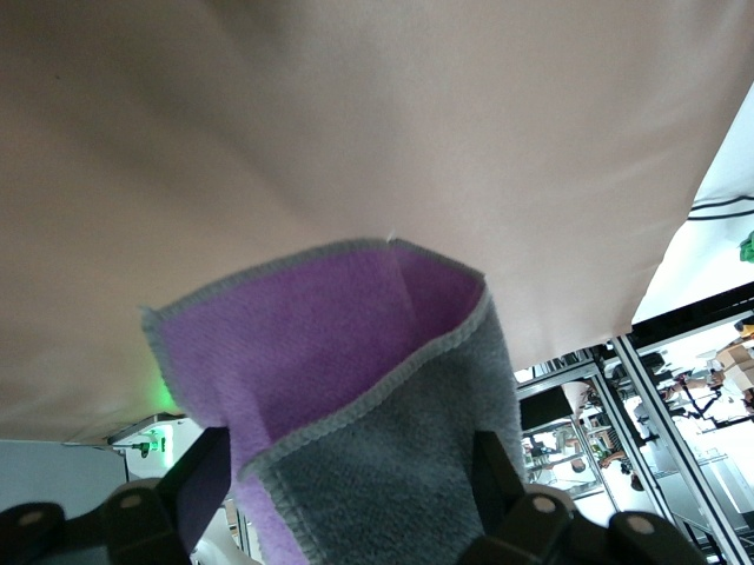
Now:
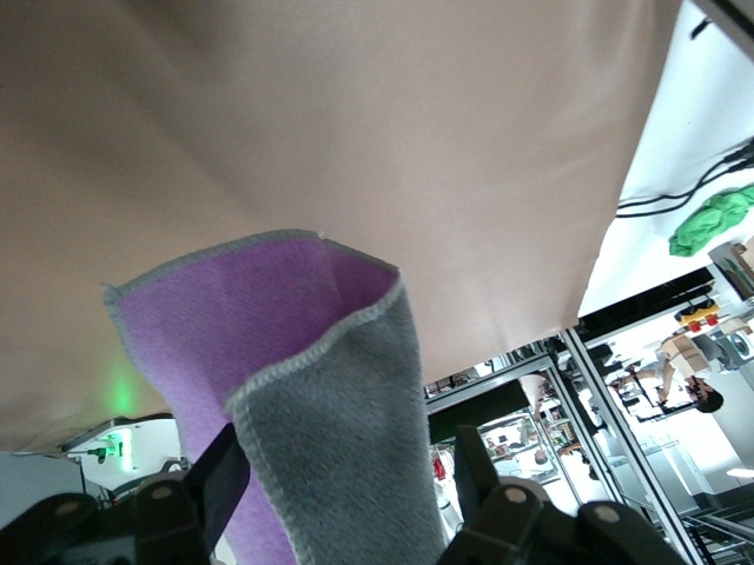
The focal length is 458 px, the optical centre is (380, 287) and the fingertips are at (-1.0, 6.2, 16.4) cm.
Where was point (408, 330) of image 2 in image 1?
[499, 354]
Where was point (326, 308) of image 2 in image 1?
[400, 332]
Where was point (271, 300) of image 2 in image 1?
[336, 326]
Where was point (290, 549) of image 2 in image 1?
out of view
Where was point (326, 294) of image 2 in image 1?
[399, 315]
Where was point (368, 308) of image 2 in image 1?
[448, 335]
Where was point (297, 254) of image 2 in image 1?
[364, 269]
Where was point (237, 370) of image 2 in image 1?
[298, 411]
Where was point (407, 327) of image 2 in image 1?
[497, 352]
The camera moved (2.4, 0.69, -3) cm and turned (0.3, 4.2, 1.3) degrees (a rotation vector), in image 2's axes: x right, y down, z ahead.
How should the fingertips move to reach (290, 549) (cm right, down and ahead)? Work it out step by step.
Same point in image 1: out of view, so can't triangulate
Estimated depth ≈ 17.0 cm
Right of the camera = (x - centre x) * depth / focal length = (290 - 380) * 17.0 / 458 = -3.3 cm
Down from the camera = (y - centre y) * depth / focal length = (549 - 287) * 17.0 / 458 = 9.7 cm
Offset = (right, down, depth) - fingertips = (-3.3, 9.7, 17.0) - (-1.0, 6.2, 16.4) = (-2.3, 3.5, 0.6) cm
Is that point where the fingertips would close? no
